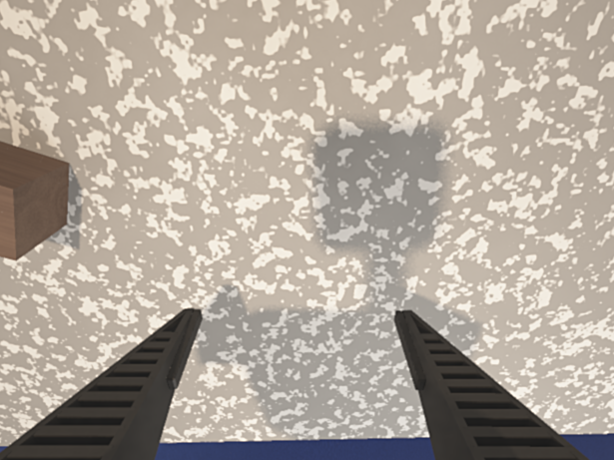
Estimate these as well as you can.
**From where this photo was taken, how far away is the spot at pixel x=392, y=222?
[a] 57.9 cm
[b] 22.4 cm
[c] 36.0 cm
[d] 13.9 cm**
[d]

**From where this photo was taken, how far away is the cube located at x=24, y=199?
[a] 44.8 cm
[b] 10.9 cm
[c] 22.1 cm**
[b]

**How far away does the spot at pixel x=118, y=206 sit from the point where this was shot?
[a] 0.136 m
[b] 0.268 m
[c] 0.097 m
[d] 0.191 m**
[a]

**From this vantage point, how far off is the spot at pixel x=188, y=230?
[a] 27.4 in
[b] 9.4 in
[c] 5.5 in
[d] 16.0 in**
[c]

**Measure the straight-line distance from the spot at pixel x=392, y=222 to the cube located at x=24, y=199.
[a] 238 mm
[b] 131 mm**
[b]

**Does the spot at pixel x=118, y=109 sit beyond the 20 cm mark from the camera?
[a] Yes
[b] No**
[b]

